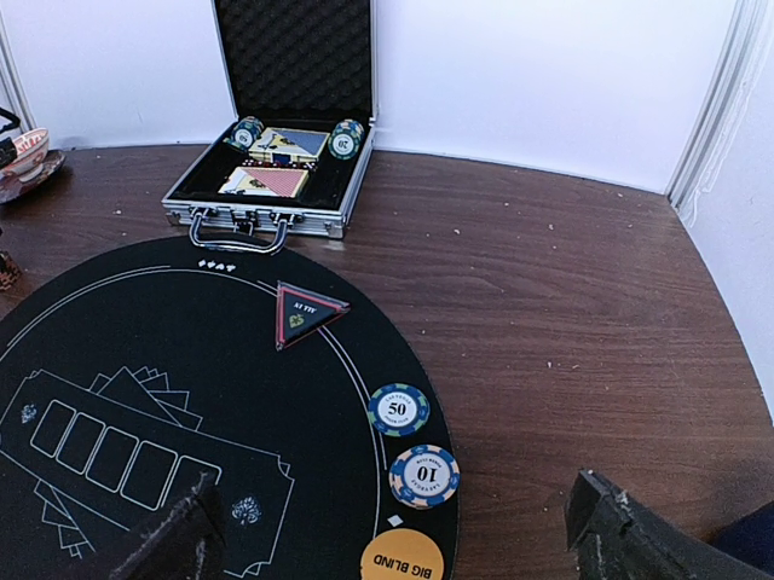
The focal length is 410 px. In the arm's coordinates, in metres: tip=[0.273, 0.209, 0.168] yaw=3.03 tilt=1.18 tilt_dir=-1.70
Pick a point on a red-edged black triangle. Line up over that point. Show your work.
Red-edged black triangle: pixel (305, 311)
Where the gripper would land: (391, 562)
Error right in the image ~ -0.070 m
Error up in the image ~ 0.191 m
Image right, in the arm's axes = (cos(yaw), sin(yaw)) = (cos(3.03), sin(3.03)) = (-0.994, 0.111)
Image up, in the arm's axes = (-sin(yaw), cos(yaw)) = (-0.111, -0.994)
Move = error right * image right + error up * image up = -0.070 * (-0.994, 0.111) + 0.191 * (-0.111, -0.994) = (0.048, -0.198) m
New position = tip + move = (0.273, 0.209) + (0.048, -0.198) = (0.321, 0.011) m
Length of the move = sqrt(0.048**2 + (-0.198)**2) = 0.204 m
Lined up to begin with (within 0.02 m)? 0.204 >= 0.02, so no
